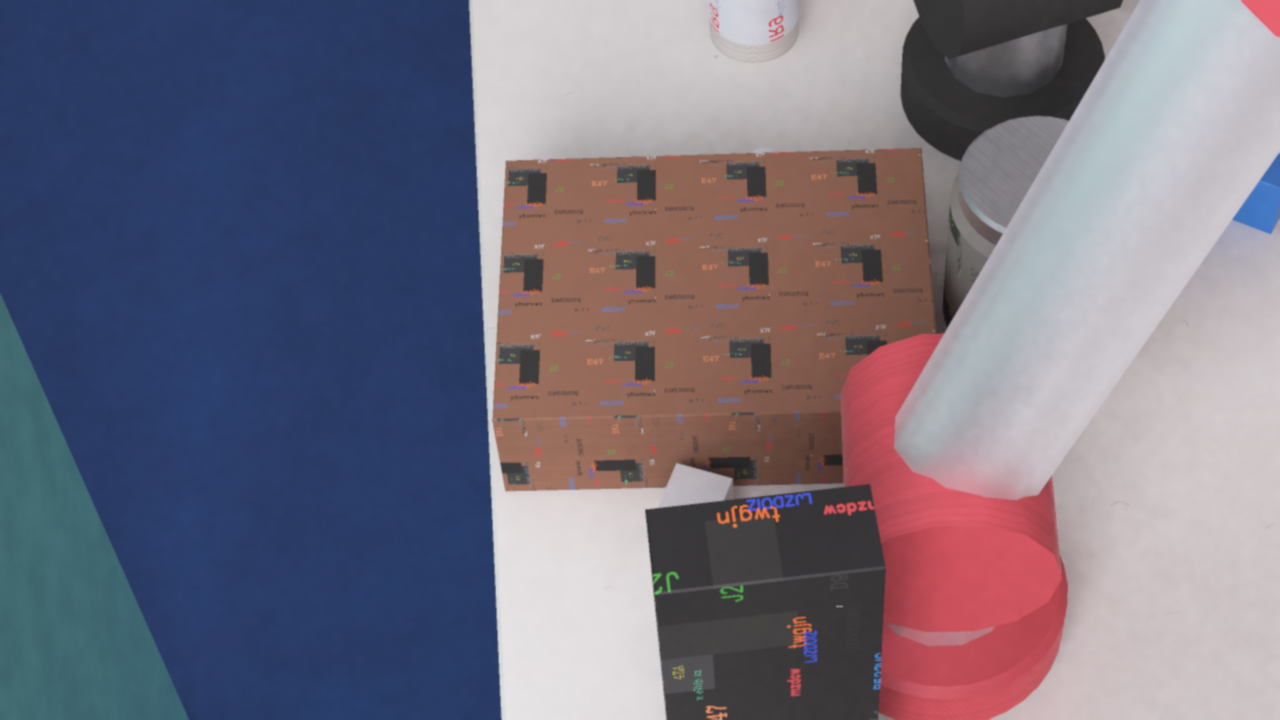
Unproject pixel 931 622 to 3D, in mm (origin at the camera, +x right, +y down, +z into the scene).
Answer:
(124, 111, 1039)

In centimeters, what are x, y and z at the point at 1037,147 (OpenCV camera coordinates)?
(18.7, -10.0, 115.2)

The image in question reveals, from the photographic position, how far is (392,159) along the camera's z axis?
256.1cm

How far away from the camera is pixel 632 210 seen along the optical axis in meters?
1.204

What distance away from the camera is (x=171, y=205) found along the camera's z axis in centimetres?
254.1

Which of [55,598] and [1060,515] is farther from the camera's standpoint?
[55,598]

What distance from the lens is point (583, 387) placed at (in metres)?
1.143

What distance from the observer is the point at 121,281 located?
8.154 ft

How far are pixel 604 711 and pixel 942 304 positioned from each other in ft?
0.909

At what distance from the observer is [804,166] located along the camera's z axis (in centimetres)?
121.4

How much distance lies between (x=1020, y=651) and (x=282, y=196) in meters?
1.584

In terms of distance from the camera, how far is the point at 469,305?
244.3 cm

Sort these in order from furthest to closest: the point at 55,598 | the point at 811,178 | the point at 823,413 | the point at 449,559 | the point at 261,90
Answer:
1. the point at 261,90
2. the point at 449,559
3. the point at 55,598
4. the point at 811,178
5. the point at 823,413

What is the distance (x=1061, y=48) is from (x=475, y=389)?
119.5 centimetres

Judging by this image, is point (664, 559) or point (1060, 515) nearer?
point (664, 559)

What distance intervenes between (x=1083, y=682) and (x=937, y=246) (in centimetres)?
25.8

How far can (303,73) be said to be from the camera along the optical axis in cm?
263.9
